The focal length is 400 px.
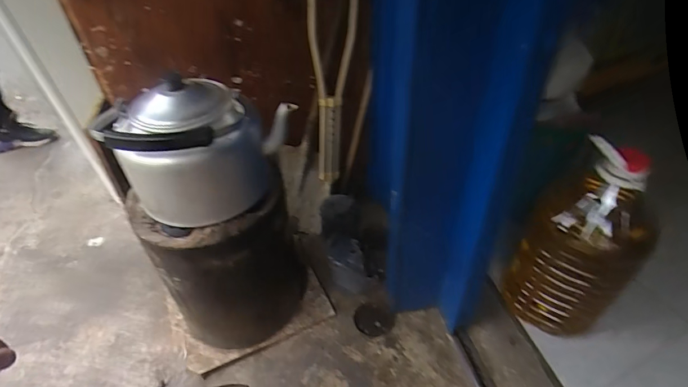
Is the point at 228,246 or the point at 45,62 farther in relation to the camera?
the point at 45,62

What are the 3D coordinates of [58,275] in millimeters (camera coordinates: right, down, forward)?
(-1008, 289, 1404)

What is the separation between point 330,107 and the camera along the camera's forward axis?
1.228m

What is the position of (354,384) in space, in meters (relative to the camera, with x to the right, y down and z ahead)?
(0.028, 0.505, 1.051)

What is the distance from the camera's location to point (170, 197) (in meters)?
0.788

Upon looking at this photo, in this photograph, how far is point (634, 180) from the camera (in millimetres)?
811

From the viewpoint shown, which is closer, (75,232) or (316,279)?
(316,279)

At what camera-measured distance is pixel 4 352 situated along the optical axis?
0.453 meters

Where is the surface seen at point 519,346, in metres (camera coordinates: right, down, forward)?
(0.458, 0.401, 1.039)

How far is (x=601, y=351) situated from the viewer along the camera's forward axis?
107.1 centimetres

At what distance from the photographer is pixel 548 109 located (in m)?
1.024

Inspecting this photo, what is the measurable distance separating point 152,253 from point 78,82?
59.1 centimetres

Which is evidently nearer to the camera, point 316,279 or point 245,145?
point 245,145

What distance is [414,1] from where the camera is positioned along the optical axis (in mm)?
908

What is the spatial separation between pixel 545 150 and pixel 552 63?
0.277 m

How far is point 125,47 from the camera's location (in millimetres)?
1073

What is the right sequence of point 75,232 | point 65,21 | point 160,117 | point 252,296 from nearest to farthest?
1. point 160,117
2. point 252,296
3. point 65,21
4. point 75,232

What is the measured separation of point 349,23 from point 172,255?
89.3 cm

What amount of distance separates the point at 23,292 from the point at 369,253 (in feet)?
3.872

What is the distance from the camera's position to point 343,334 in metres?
1.154

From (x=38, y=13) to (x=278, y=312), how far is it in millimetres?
986

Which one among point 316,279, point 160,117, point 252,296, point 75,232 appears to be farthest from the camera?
point 75,232

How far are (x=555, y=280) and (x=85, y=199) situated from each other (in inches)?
71.44
